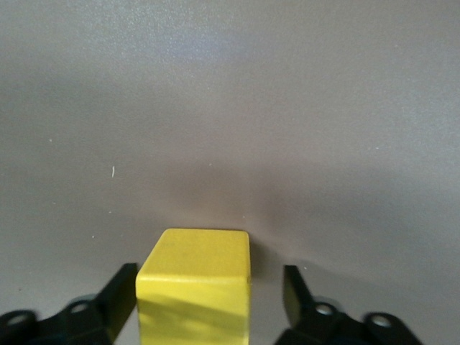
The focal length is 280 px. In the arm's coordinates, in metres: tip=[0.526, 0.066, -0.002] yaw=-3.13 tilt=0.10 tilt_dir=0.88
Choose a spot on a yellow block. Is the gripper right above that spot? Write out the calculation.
Yellow block: pixel (195, 280)
Spot straight below the gripper: (213, 274)
Gap right in the image ≈ -0.002 m
Gap up in the image ≈ 0.022 m (measured in the arm's xy plane; from this camera angle, the point appears below the landing spot)
Image right, in the arm's axes = (cos(yaw), sin(yaw)) = (cos(-3.13), sin(-3.13)) = (-1.000, -0.012)
Image up, in the arm's axes = (-sin(yaw), cos(yaw)) = (0.012, -1.000)
Move = gap right · image right + gap up · image up = -0.002 · (-1.000, -0.012) + 0.022 · (0.012, -1.000) = (0.002, -0.022) m
Target = tip + move = (0.526, 0.066) + (0.002, -0.022) = (0.528, 0.044) m
Distance to move = √(0.002² + (-0.022)²) = 0.022 m
Lined up (within 0.02 m)? 0.022 ≥ 0.02, so no
